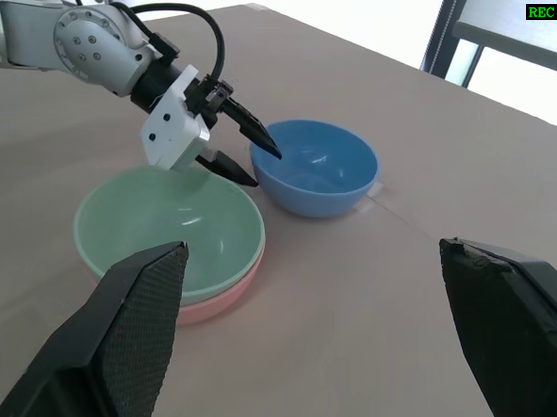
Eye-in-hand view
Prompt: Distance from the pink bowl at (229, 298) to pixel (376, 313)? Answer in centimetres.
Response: roughly 12.8 centimetres

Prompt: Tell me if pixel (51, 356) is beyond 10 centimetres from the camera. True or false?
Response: false

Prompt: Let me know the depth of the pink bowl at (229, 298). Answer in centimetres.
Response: roughly 27.4 centimetres

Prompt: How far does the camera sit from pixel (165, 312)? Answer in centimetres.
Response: roughly 8.4 centimetres

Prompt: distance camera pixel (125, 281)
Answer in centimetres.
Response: roughly 7.1 centimetres

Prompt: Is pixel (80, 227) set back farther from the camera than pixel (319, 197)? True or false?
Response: false

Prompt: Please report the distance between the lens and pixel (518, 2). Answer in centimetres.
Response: roughly 78.2 centimetres

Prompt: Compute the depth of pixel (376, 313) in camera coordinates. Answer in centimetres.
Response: roughly 31.3 centimetres

